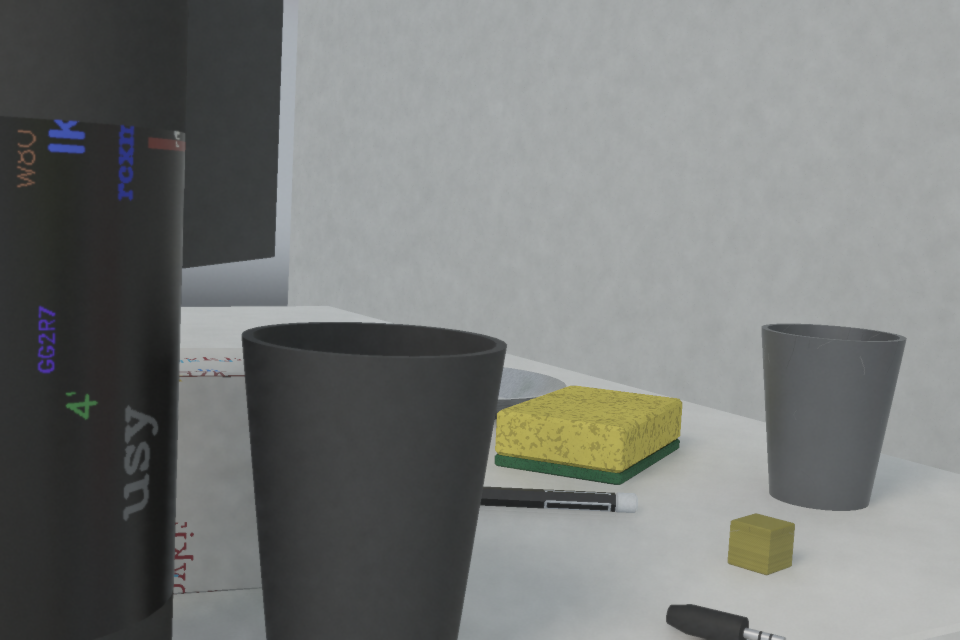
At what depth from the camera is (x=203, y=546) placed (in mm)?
418

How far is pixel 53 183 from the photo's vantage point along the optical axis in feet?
0.829

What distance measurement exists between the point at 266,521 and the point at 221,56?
598 millimetres

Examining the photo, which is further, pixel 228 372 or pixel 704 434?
pixel 704 434

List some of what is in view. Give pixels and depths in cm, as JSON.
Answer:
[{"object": "cube", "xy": [761, 543], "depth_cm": 47.4}, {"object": "sponge", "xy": [588, 433], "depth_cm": 61.1}]

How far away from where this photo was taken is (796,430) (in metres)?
0.579

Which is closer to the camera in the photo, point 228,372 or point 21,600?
point 21,600

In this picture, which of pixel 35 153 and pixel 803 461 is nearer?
pixel 35 153

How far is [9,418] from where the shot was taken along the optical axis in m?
0.254

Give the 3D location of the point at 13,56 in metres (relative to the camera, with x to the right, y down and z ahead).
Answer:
(-0.095, -0.054, 0.246)

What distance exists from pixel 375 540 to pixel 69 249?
0.112 metres

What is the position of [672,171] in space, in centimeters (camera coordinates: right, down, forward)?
(58.4, -45.0, 365.6)

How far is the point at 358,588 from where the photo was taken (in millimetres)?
319

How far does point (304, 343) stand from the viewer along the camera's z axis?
1.205ft

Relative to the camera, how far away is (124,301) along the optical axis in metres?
0.269

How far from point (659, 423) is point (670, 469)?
26mm

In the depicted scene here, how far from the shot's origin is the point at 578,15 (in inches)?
156.54

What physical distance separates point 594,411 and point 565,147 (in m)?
3.464
